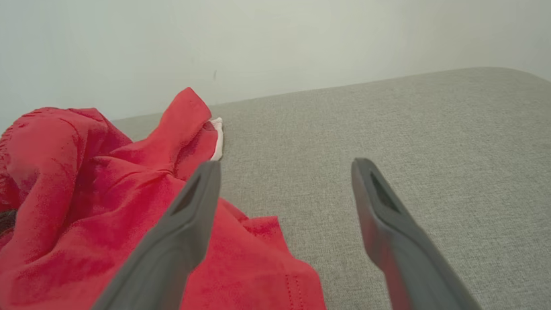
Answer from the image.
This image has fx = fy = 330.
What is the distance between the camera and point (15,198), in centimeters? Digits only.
26.0

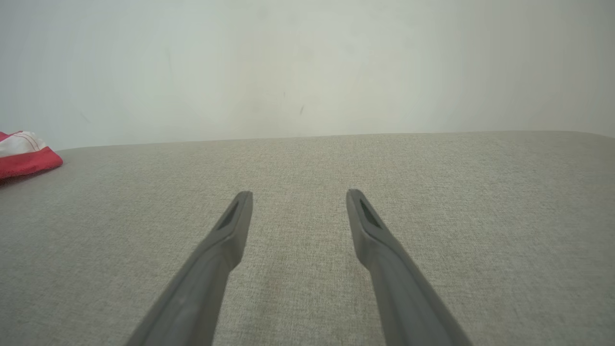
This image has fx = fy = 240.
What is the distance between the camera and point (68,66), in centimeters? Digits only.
52.9

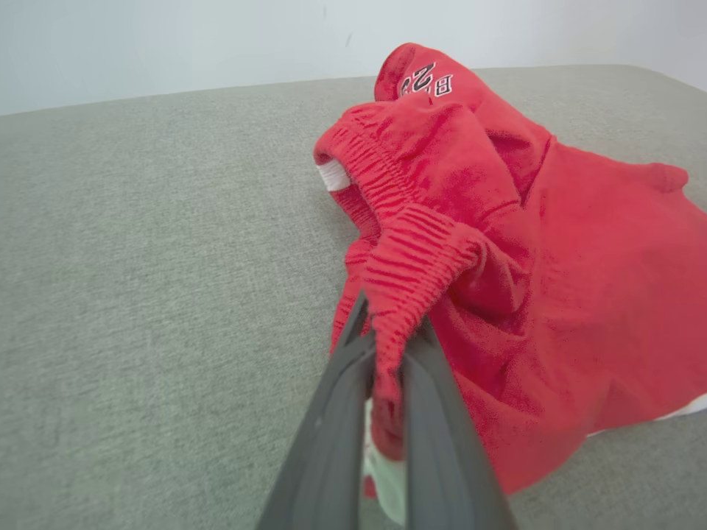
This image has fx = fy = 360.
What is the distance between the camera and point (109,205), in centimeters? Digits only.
21.3

